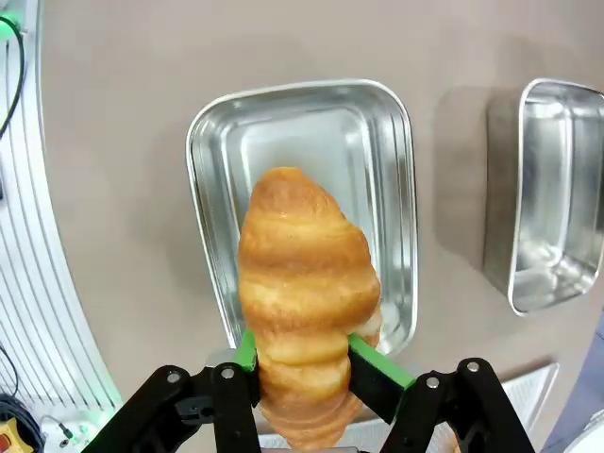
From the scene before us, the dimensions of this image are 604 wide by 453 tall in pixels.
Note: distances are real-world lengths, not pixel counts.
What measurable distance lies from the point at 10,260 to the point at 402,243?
1.713 feet

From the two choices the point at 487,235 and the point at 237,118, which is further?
the point at 487,235

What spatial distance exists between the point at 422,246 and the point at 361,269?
17.1cm

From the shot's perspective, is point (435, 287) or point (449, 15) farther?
point (435, 287)

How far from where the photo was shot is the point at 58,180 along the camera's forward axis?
0.224m

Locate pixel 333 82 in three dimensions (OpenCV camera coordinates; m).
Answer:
(0.016, -0.080, 0.169)

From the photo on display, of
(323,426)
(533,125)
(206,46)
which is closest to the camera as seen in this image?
(323,426)

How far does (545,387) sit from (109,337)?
0.521 meters

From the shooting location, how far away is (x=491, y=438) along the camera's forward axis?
6.9cm

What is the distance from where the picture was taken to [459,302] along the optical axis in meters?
0.287

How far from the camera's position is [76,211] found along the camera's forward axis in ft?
0.764

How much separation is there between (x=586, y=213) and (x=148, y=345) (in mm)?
427

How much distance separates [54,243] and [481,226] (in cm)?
49.9

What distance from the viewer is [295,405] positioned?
11.0 cm

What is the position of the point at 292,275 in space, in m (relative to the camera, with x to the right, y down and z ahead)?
(-0.003, 0.013, 0.107)

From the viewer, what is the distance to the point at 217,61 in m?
0.213

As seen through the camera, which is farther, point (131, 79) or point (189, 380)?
point (131, 79)

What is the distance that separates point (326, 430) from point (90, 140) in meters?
0.248

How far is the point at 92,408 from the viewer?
17.91 inches

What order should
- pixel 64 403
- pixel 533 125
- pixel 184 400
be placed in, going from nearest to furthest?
1. pixel 184 400
2. pixel 533 125
3. pixel 64 403

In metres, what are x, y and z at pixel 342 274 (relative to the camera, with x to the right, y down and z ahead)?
(0.013, 0.013, 0.110)

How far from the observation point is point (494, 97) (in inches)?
9.15

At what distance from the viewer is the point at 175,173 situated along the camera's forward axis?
234 millimetres
